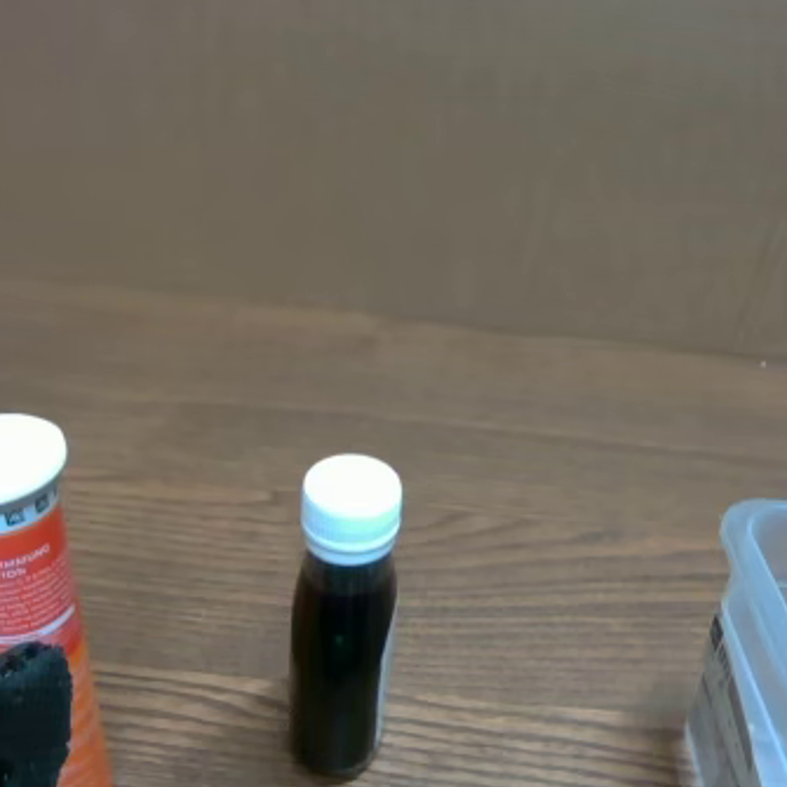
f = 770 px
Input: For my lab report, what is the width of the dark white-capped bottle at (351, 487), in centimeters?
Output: About 3.0 centimeters.
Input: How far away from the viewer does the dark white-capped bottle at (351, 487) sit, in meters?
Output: About 0.223 meters.
